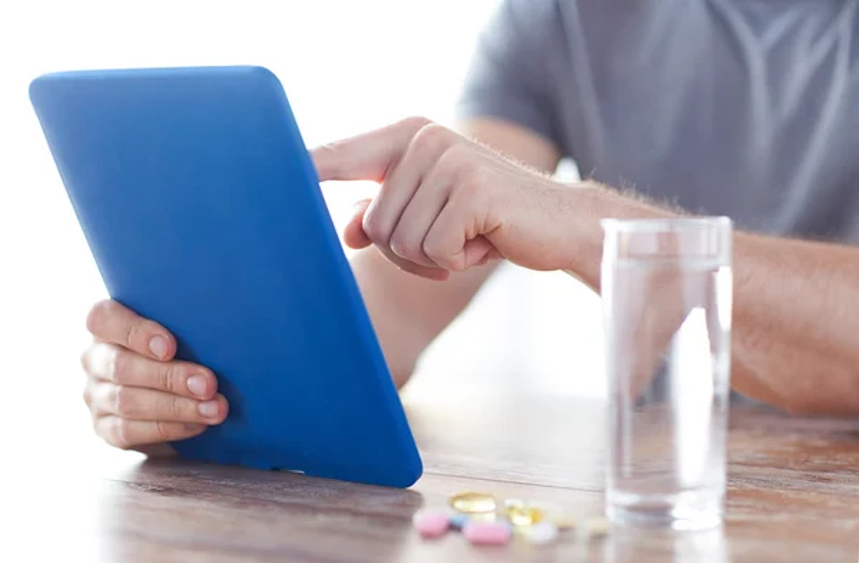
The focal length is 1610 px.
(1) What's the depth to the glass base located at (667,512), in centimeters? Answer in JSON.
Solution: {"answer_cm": 69.4}
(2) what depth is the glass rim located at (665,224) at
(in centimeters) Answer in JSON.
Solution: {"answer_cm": 68.0}
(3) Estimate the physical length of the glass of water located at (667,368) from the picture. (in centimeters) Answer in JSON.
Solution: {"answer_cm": 13.2}
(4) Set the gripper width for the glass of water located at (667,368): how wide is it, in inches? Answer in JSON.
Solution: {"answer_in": 2.0}
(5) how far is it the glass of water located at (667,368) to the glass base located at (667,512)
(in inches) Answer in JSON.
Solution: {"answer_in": 2.4}
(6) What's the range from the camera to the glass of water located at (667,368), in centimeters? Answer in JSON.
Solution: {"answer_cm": 69.2}
